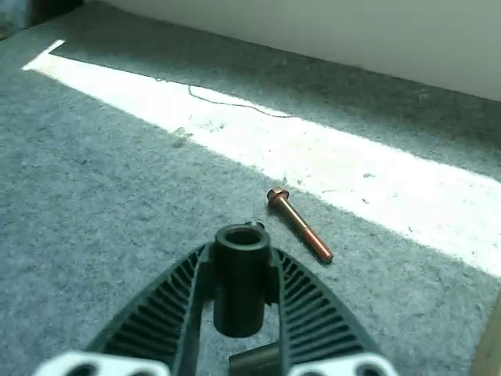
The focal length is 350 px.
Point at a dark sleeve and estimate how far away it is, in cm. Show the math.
Pixel: (241, 284)
Edge pixels: (244, 224), (244, 337)
Size in the image = 337 − 224 = 113 px
Actual size ≈ 3.9 cm
Distance = focal length × actual size / size in the image = 350 × 3.9 / 113 = 12.1 cm
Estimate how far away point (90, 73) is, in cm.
47.9
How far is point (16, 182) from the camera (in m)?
0.34
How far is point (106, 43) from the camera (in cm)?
53.7
